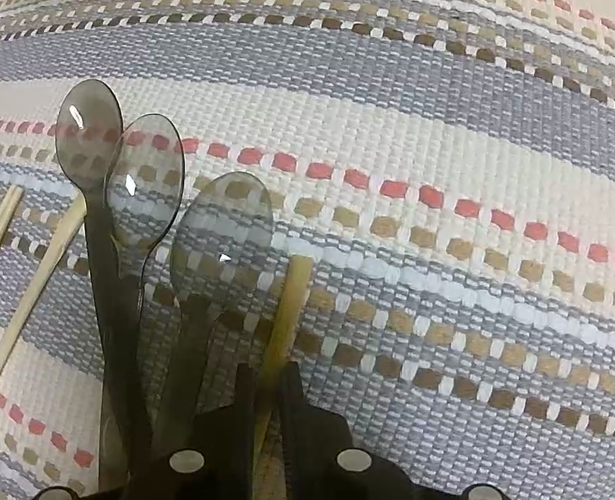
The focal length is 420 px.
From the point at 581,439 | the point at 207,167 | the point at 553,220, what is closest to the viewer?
the point at 581,439

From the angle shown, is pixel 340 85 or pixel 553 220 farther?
pixel 340 85

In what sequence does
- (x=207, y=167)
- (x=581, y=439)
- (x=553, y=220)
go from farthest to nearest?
(x=207, y=167) → (x=553, y=220) → (x=581, y=439)

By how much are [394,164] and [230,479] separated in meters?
0.110

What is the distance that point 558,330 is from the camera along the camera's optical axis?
4.69 inches

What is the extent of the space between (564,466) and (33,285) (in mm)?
211

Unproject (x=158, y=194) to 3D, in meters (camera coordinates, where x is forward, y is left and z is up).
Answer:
(0.150, 0.055, 0.021)

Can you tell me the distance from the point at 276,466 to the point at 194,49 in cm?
17.0

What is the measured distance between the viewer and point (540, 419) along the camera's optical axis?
112 mm

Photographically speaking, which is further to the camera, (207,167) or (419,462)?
(207,167)

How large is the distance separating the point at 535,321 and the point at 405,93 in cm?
9.3

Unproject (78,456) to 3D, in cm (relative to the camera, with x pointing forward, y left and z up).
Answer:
(12.7, 8.4, -7.7)

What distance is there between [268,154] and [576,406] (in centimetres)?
13.8

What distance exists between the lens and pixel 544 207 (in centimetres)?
13.0

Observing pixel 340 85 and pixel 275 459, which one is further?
pixel 340 85

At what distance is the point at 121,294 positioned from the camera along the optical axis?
0.140 metres

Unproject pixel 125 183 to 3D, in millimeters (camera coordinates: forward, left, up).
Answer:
(153, 70, 27)

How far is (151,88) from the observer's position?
0.547 ft

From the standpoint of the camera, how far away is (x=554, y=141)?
0.447ft

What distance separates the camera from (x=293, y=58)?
15.9 centimetres

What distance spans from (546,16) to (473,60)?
0.056 meters

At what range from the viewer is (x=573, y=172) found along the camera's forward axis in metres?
0.132

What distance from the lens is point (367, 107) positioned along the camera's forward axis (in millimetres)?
149
